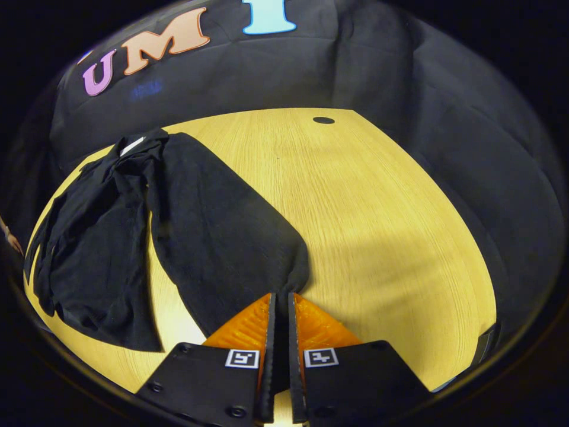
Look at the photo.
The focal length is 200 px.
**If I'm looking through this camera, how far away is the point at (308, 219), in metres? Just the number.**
0.202

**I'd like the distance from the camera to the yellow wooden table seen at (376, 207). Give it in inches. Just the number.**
8.2

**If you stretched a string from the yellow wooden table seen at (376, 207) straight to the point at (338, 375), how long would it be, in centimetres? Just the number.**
20.1

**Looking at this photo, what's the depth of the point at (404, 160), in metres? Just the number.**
0.289

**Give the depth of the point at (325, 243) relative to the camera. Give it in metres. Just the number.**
0.179

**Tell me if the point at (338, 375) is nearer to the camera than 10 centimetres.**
yes

